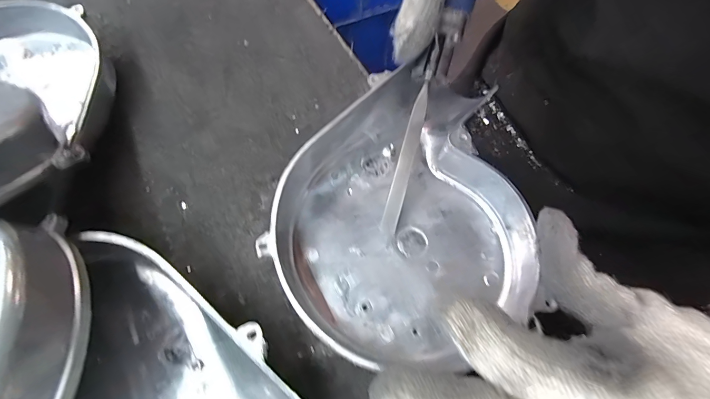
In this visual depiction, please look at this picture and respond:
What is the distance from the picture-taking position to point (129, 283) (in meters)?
0.20

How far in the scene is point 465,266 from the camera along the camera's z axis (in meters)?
0.20

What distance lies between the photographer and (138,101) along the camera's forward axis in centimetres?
27.5

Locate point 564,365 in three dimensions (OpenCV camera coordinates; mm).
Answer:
(75, 59, 122)

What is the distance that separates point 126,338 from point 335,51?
25.9 cm

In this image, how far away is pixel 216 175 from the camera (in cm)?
24.5

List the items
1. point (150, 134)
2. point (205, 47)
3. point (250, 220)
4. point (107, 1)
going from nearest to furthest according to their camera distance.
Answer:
1. point (250, 220)
2. point (150, 134)
3. point (205, 47)
4. point (107, 1)

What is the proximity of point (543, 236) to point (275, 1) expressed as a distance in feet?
1.03

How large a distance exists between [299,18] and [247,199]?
0.19 meters

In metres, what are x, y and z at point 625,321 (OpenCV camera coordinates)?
(0.116, 0.053, 0.147)

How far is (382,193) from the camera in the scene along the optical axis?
0.23 m

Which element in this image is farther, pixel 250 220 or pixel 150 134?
pixel 150 134

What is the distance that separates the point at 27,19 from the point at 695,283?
63.9cm

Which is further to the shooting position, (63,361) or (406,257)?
(406,257)

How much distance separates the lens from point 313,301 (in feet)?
0.64

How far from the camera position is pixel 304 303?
0.642ft

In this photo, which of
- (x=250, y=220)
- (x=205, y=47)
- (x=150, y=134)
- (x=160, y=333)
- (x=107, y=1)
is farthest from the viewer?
(x=107, y=1)

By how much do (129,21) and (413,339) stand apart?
1.214 ft

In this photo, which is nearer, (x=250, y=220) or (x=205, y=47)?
(x=250, y=220)

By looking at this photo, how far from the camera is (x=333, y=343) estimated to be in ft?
0.52

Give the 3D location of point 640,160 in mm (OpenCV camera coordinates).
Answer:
(226, -31, 270)

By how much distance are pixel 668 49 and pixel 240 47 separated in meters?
0.29

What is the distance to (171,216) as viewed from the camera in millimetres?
231
